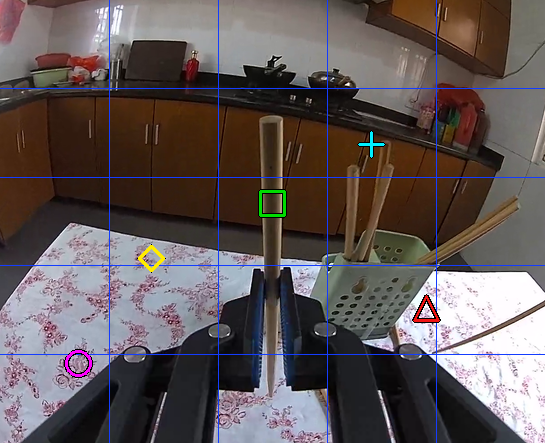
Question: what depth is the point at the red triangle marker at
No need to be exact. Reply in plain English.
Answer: About 17 inches from the camera.

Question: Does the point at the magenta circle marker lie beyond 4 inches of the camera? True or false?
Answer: True

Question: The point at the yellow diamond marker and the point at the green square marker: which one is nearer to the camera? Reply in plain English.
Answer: The point at the green square marker is closer.

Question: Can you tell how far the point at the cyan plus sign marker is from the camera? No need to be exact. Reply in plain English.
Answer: Approximately 56 inches.

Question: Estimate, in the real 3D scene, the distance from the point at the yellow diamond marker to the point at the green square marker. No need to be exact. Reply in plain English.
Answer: approx 15 inches

